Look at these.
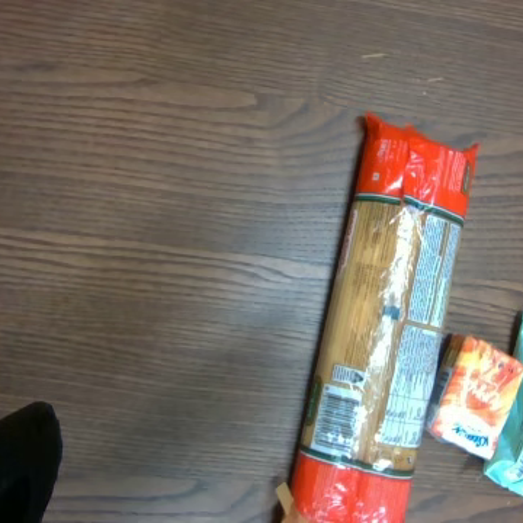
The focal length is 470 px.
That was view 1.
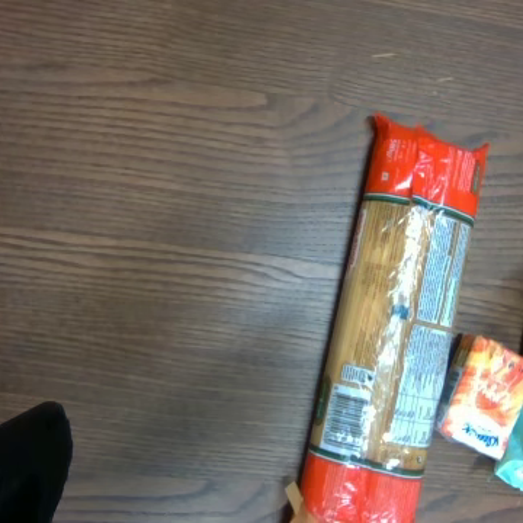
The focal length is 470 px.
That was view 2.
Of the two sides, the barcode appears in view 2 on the right.
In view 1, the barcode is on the right.
